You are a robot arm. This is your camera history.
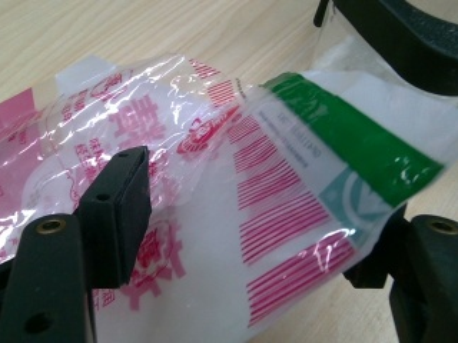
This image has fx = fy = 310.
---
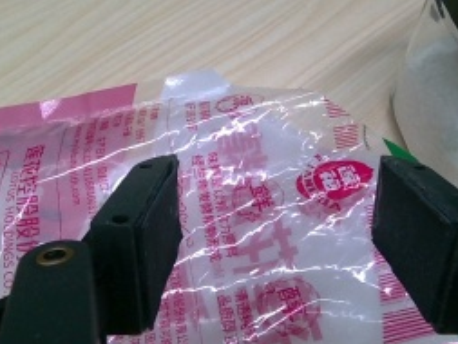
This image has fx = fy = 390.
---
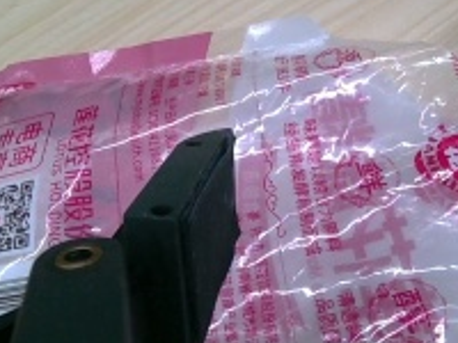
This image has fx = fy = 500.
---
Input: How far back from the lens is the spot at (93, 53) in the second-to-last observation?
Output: 9.5 in
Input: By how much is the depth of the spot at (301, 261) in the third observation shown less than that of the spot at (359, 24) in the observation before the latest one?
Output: 3.9 in
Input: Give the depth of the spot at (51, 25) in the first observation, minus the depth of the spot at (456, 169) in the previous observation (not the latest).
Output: 3.0 in
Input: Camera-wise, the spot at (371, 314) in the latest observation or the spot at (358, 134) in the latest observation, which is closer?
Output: The spot at (371, 314) in the latest observation
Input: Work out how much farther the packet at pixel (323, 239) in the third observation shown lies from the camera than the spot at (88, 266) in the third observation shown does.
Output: 2.8 in
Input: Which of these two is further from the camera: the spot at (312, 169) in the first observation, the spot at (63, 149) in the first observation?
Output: The spot at (63, 149) in the first observation
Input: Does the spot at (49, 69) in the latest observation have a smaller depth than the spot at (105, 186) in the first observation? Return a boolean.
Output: False
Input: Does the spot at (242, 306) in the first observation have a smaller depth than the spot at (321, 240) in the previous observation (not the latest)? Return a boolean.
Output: True
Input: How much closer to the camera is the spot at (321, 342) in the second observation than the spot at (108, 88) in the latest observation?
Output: 2.5 in
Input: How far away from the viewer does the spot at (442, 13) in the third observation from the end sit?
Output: 9.3 in
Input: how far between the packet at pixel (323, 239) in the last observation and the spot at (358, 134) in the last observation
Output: 1.4 in
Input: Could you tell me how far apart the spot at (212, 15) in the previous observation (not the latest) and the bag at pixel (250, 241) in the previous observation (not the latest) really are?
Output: 6.6 in
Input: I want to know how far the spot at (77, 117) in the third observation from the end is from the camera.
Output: 5.7 in
